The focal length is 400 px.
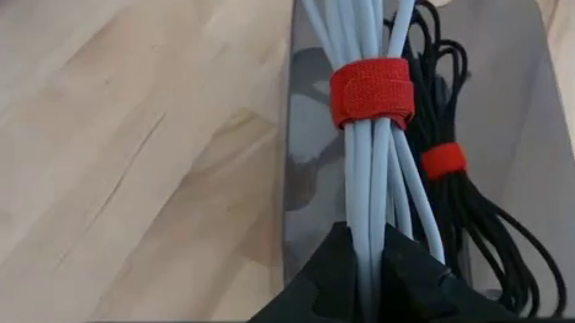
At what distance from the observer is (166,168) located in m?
0.22

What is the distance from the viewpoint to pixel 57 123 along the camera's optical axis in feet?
0.73

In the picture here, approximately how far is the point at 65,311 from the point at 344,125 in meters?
0.17

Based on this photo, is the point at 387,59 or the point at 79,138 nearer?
the point at 387,59

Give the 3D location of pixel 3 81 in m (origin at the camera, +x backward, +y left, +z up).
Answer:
(-0.225, 0.148, 0.042)

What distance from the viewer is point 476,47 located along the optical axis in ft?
0.80

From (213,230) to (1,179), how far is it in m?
0.10

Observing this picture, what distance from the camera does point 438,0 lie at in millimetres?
230

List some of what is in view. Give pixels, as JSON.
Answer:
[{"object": "grey tray", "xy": [318, 155]}, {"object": "red band", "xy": [370, 91]}]

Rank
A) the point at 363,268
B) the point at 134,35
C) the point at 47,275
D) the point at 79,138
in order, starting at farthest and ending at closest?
the point at 134,35
the point at 79,138
the point at 47,275
the point at 363,268

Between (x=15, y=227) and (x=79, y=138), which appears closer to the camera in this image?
(x=15, y=227)

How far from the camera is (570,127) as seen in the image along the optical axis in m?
0.29

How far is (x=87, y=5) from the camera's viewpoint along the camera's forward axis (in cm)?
25.1

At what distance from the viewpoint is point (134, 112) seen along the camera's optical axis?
0.761 ft

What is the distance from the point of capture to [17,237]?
0.20 metres

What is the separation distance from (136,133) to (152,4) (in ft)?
0.29

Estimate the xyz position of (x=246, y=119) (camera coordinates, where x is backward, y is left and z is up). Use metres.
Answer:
(-0.243, 0.024, 0.025)

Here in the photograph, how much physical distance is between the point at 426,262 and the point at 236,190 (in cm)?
15.9
